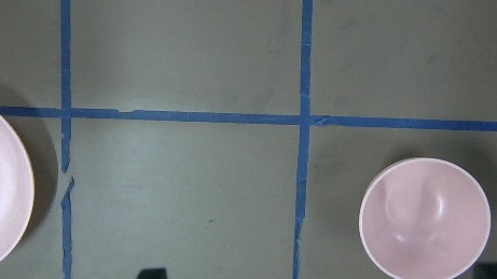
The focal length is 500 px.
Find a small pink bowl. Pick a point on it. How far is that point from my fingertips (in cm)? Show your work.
Where the fingertips would meet: at (317, 277), depth ≈ 16.0 cm
Small pink bowl: at (425, 214), depth ≈ 51.2 cm
Forward = object depth − fingertip depth = 51.2 − 16.0 = 35.2 cm
Right of the fingertips ≈ 13.7 cm
Down from the fingertips ≈ 6.3 cm
Total distance = √(forward² + right² + down²) = √(35.2² + 13.7² + 6.3²) = 38.3 cm
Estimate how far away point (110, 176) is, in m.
0.519
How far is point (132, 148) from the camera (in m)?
0.515
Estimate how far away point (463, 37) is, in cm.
49.3
